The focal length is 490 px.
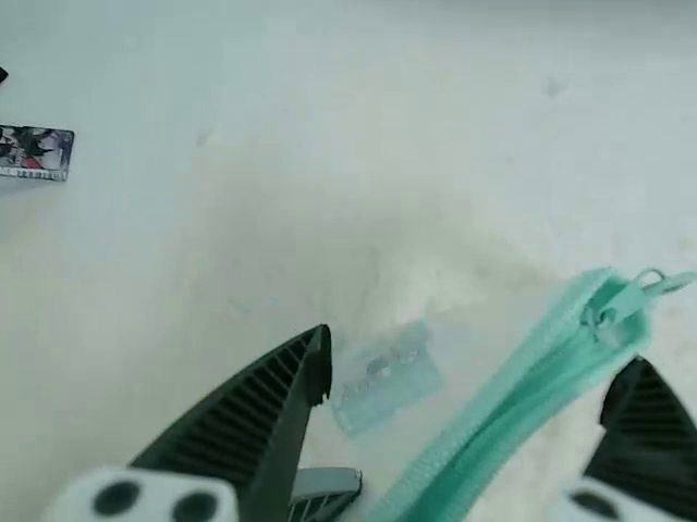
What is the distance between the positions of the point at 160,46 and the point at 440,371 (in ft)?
1.303

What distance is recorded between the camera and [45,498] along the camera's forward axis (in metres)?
0.353

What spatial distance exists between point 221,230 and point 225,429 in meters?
0.316

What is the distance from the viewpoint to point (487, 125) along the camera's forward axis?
365mm

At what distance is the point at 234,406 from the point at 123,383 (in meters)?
0.316

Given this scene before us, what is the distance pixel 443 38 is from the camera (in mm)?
396

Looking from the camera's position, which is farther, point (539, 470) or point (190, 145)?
point (190, 145)

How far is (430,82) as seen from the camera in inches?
15.25

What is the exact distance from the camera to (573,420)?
0.295 m

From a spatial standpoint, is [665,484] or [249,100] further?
[249,100]

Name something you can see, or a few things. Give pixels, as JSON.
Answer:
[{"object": "pouch", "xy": [513, 411]}]

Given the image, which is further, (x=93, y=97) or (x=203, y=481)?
(x=93, y=97)

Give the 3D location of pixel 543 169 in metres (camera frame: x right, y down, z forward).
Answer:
(0.130, -0.065, 0.345)

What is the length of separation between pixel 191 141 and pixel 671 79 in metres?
0.373

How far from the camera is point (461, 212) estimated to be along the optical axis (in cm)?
34.9

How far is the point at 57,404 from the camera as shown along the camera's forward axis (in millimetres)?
374

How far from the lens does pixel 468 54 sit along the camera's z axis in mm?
387

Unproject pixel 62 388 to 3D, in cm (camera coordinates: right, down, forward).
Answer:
(-22.6, 9.8, 37.6)
